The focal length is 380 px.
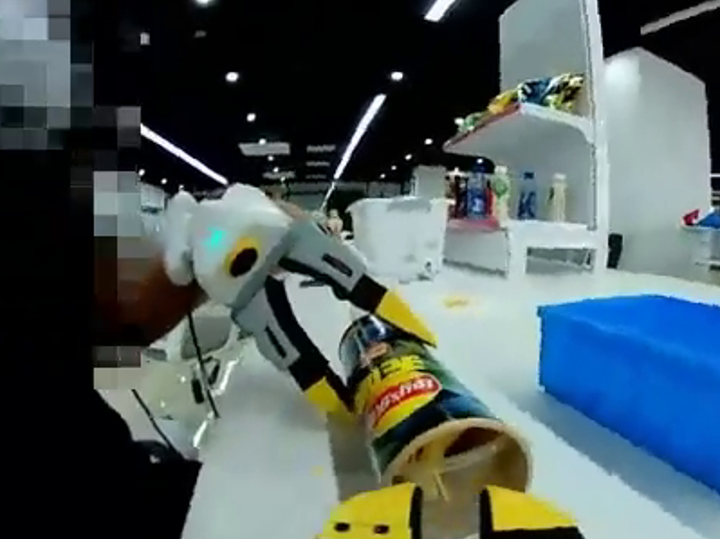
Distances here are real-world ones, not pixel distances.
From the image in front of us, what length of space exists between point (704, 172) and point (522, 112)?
286.9 centimetres

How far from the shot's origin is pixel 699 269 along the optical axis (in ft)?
6.128

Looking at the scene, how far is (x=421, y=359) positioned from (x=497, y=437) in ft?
0.242

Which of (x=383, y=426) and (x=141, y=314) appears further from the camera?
(x=141, y=314)

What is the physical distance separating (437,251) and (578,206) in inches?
20.53

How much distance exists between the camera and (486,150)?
1536mm

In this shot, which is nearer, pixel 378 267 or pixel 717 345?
pixel 717 345

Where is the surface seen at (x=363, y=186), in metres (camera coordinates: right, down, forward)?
(0.026, -1.386, 6.330)

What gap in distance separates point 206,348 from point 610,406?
5.039 ft

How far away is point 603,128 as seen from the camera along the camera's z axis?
1046mm

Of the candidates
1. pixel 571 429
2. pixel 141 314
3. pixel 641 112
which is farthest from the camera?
pixel 641 112

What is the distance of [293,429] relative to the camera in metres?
0.270

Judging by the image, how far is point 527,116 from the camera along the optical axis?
1043mm

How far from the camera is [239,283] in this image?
256 mm

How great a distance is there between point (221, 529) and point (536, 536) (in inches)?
6.63

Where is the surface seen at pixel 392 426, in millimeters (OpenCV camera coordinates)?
(12, 68, 156)

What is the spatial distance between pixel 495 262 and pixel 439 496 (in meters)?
1.073

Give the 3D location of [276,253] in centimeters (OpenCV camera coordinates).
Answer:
(-6.1, -1.2, 27.6)

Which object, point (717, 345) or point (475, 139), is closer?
point (717, 345)

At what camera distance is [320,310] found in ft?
2.334

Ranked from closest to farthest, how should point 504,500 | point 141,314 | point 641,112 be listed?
point 504,500 → point 141,314 → point 641,112

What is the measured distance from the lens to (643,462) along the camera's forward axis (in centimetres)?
16.2

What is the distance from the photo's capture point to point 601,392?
21.8cm
